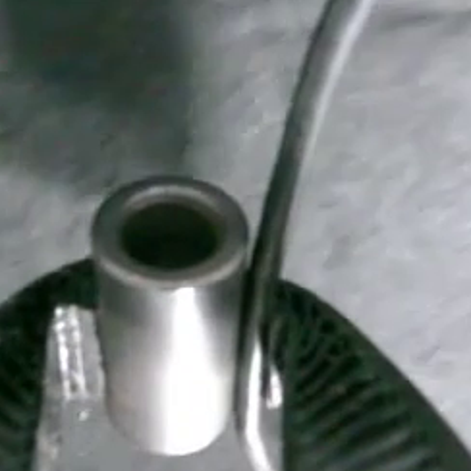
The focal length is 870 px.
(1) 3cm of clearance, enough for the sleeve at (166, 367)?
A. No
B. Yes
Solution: B.
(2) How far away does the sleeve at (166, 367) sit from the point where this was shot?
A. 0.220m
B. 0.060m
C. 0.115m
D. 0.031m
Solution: C.
